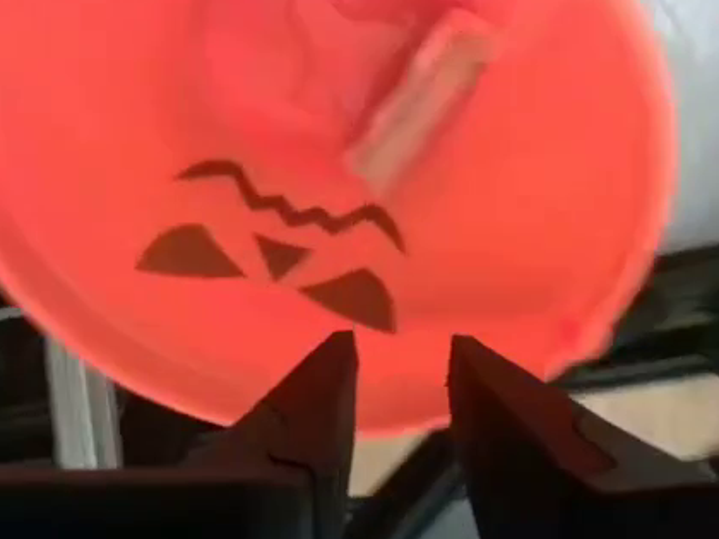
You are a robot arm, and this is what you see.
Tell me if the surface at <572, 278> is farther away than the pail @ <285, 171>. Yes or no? no
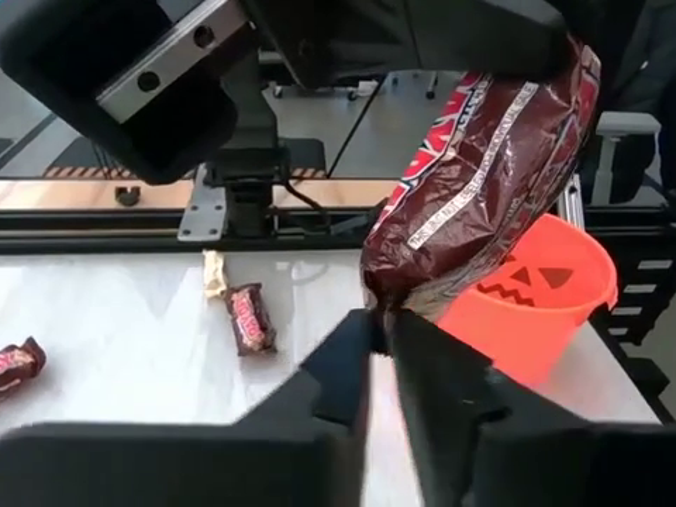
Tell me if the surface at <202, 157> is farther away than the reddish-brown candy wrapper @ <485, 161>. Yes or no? yes
